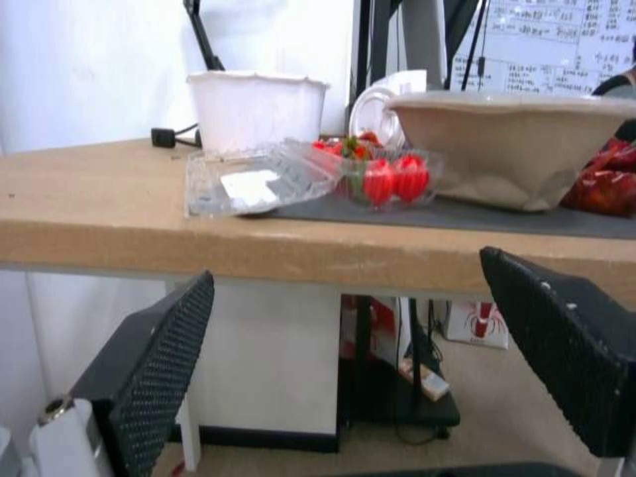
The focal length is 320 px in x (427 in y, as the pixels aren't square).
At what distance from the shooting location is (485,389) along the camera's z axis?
127.7cm

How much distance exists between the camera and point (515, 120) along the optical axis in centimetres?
22.0

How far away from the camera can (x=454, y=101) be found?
23.8 centimetres

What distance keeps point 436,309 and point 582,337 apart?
1702 mm

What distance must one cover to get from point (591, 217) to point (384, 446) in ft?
3.024

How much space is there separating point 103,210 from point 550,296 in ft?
0.812

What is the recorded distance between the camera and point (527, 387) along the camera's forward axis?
4.284 feet

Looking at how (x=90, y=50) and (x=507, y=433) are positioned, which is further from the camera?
(x=507, y=433)

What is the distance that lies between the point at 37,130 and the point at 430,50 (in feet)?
4.201

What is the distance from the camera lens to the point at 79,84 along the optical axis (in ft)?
2.602

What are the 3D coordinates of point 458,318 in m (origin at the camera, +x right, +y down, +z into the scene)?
(0.652, 0.264, 1.514)

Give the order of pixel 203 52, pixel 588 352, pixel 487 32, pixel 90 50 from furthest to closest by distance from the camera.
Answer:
pixel 487 32 > pixel 90 50 > pixel 203 52 > pixel 588 352

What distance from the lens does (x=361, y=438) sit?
3.435ft

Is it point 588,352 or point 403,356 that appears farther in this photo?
point 403,356

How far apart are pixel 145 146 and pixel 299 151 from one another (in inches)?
17.29

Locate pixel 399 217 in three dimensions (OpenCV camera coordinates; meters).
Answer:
(0.057, -0.014, 0.229)

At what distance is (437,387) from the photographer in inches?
44.27

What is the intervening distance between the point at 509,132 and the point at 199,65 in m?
0.751

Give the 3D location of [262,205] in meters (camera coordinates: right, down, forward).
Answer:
(-0.037, -0.019, 0.210)

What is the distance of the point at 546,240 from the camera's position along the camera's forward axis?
0.664 feet

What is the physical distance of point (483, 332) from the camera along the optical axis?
1.511m

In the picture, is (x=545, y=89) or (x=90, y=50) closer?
(x=90, y=50)

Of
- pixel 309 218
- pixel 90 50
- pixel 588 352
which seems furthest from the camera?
pixel 90 50
